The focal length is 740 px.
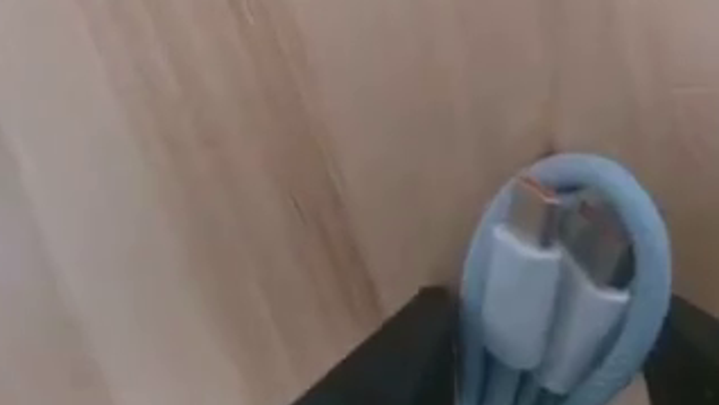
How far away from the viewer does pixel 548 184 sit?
9.0cm

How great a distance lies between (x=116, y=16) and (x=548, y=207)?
57 mm

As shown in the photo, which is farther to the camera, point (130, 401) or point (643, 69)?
point (130, 401)

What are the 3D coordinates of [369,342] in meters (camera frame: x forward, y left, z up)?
(0.086, -0.001, -0.016)

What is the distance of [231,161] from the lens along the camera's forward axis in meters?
0.098

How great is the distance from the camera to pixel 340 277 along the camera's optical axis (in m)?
0.099

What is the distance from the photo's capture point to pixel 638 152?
0.088 metres

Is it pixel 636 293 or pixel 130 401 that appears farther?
pixel 130 401

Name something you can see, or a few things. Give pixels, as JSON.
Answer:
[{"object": "pale blue-white bundled cable", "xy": [546, 263]}]

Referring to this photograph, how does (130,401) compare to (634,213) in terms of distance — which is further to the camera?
(130,401)

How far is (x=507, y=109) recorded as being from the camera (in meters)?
0.089

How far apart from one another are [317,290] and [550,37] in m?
0.044

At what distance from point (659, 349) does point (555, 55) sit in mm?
40

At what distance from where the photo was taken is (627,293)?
8.8 centimetres

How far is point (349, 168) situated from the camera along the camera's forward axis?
95 mm

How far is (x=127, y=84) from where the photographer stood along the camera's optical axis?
9.7 centimetres

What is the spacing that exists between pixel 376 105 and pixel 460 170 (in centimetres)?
1.3

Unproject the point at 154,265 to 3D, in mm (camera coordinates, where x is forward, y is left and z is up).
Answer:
(103, 26, -8)
